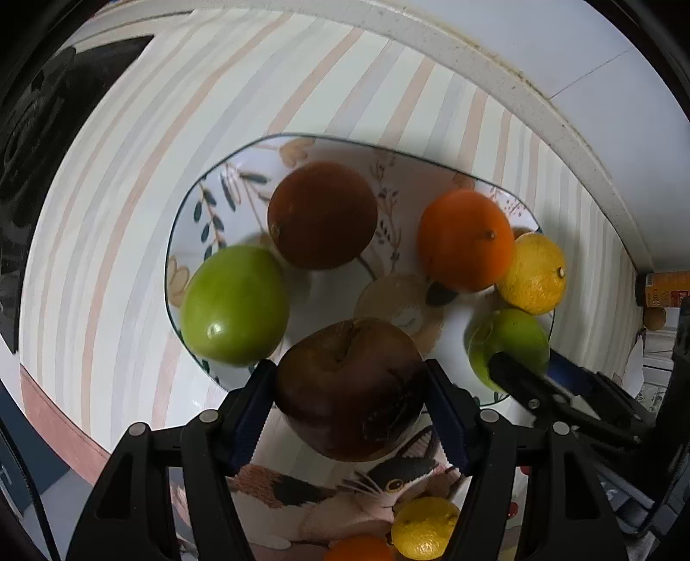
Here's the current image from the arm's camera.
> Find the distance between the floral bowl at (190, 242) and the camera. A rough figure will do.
129 millimeters
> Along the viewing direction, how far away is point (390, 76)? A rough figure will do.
174 millimeters
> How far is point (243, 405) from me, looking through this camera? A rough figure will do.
81 millimeters
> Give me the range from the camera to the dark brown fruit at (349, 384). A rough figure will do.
86 millimeters
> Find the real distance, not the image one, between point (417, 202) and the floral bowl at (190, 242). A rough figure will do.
143 millimeters
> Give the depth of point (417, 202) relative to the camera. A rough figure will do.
164 millimeters
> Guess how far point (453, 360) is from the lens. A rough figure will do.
172 millimeters
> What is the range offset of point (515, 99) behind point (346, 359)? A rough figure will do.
85 millimeters
